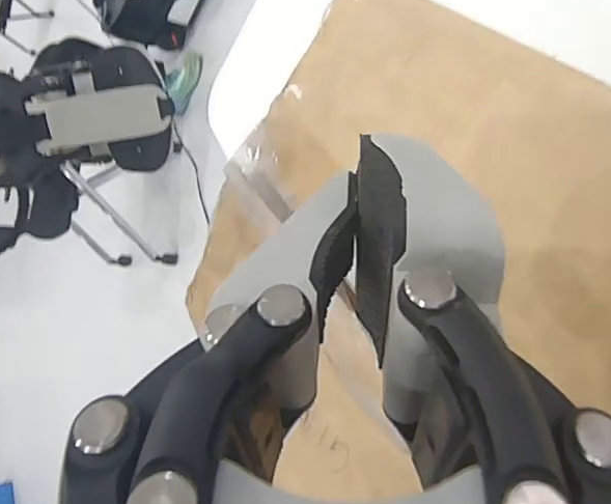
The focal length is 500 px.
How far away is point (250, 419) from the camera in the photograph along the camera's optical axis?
3.17 inches

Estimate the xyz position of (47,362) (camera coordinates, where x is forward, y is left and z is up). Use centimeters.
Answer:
(292.1, 138.3, -58.1)

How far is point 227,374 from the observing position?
3.06 inches

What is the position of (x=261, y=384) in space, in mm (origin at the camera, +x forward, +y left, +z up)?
(81, 7, -20)

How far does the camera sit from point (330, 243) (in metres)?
0.10

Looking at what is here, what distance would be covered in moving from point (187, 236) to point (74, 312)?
1104mm

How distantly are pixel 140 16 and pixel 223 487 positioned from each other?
2.09 m

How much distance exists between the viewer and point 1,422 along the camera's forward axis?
3.53 meters

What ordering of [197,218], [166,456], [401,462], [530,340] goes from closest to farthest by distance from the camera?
[166,456] → [530,340] → [401,462] → [197,218]

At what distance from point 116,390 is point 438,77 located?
2.29m

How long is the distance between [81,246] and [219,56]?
4.574 feet

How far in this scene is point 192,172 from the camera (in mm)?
1937

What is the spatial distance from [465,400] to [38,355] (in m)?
3.38

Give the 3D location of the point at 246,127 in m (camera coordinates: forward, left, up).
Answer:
(0.627, 0.078, 0.156)

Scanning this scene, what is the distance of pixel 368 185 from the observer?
0.11 metres

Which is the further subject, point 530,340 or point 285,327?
point 530,340

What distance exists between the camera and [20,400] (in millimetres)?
3256

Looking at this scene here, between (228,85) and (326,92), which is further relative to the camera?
(228,85)

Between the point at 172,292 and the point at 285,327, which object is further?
the point at 172,292

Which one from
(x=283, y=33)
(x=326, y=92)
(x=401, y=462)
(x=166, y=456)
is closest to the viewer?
(x=166, y=456)

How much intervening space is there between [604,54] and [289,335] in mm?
308

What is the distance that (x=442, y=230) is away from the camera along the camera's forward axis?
0.308ft

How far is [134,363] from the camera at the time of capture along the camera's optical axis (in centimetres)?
213.7
